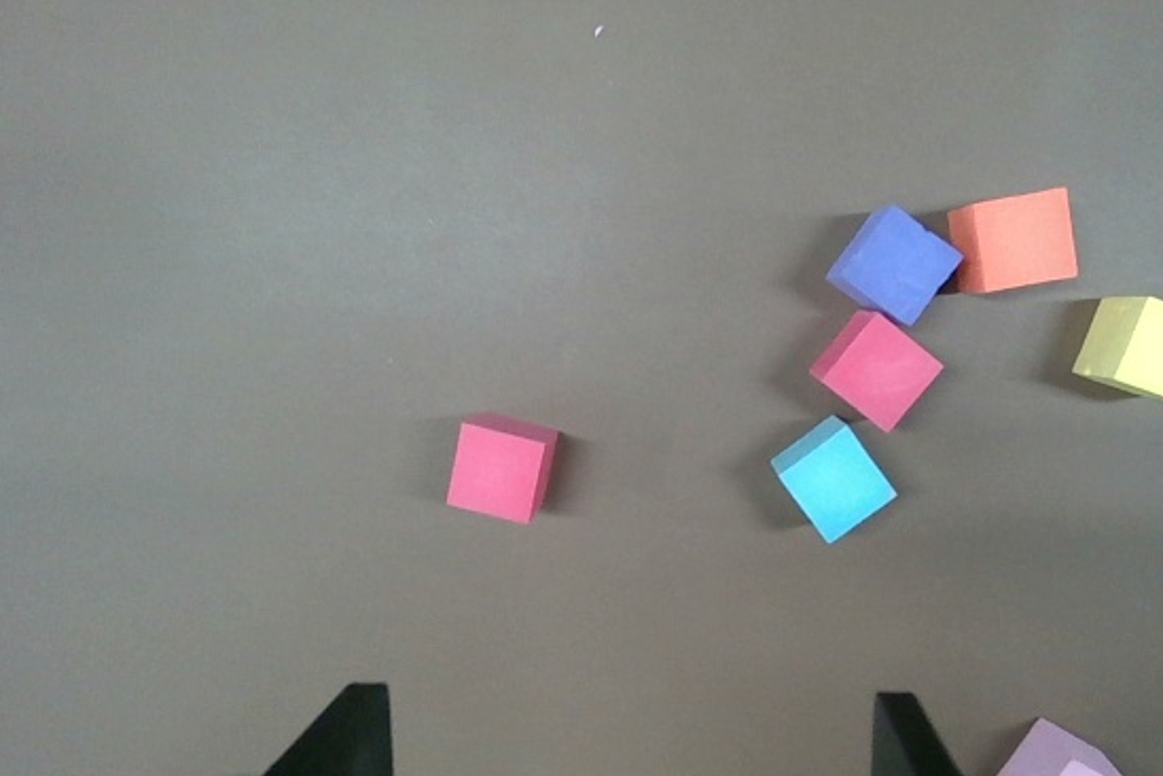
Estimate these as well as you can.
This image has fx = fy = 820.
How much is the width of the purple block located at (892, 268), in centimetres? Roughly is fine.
My estimate is 7 cm.
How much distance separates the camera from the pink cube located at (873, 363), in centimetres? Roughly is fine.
Around 55 cm.
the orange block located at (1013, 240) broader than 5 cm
yes
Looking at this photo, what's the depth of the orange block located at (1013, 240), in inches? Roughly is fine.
It's about 21 in away.
